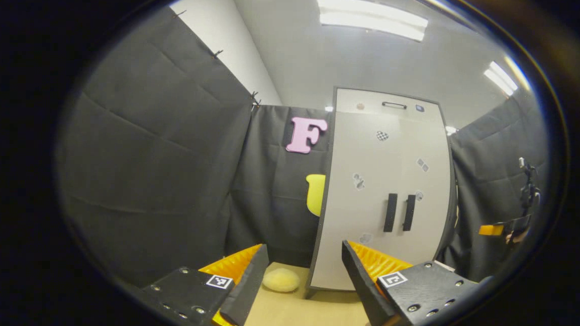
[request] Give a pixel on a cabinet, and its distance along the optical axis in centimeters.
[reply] column 382, row 196, 52 cm
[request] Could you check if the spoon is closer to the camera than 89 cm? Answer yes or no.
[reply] No spoon in this image
